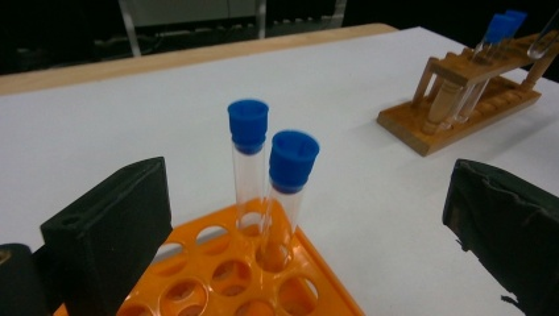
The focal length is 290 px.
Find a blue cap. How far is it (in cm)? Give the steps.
Position in the image: (295, 148)
Edges: (287, 193), (298, 132)
Size in pixels = sqrt((298 - 287)**2 + (193 - 132)**2) = 62 px
Physical size ~ 2.3 cm
Depth = focal length * physical size / size in pixels = 290 * 2.3 / 62 = 10.8 cm
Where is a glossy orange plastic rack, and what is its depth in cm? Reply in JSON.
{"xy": [208, 279], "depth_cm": 13.1}
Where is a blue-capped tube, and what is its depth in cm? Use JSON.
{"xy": [247, 109], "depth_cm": 11.7}
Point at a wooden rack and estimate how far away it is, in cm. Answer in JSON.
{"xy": [418, 121], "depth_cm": 30.5}
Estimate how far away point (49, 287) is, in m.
0.052
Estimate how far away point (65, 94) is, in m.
0.321
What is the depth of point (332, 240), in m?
0.208
